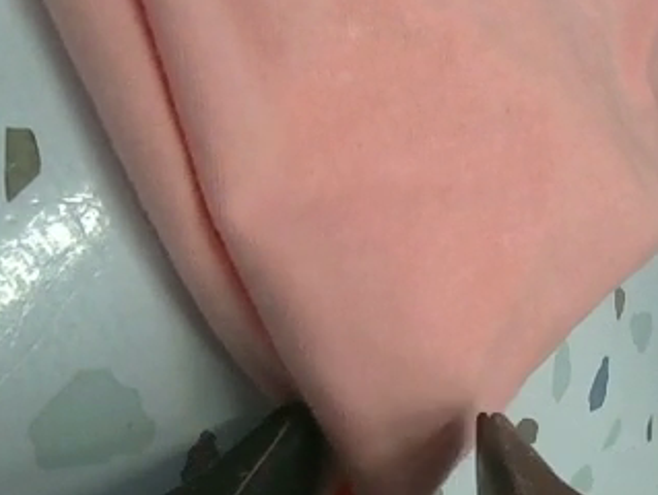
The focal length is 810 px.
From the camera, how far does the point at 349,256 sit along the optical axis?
136 millimetres

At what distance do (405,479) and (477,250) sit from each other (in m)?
0.046

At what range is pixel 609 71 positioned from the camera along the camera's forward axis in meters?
0.202

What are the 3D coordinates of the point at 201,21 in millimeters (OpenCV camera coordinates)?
(-18, -31, 118)

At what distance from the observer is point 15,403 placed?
0.116 metres

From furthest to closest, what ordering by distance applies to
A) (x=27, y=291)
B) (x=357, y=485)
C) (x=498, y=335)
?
(x=498, y=335) → (x=357, y=485) → (x=27, y=291)

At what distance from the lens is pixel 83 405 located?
4.84 inches

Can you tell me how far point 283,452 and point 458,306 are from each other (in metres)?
0.048

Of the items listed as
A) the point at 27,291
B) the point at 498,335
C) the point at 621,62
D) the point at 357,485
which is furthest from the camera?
the point at 621,62

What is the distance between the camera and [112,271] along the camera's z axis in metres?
0.127

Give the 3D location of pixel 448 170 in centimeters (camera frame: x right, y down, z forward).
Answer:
(2.3, -1.5, 15.4)

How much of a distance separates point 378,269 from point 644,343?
175 mm

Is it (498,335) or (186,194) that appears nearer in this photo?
(186,194)

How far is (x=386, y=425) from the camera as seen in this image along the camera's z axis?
0.461 feet

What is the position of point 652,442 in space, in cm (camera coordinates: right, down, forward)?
(12.1, 7.3, 28.5)

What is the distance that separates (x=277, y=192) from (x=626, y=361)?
18.2 centimetres

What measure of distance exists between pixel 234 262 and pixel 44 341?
0.095 feet

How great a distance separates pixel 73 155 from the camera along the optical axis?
4.81 inches

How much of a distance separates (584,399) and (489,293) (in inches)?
4.10

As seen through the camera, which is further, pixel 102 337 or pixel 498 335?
pixel 498 335

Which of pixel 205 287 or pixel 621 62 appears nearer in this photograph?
pixel 205 287

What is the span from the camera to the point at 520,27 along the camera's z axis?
170 mm

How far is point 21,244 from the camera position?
0.383 feet
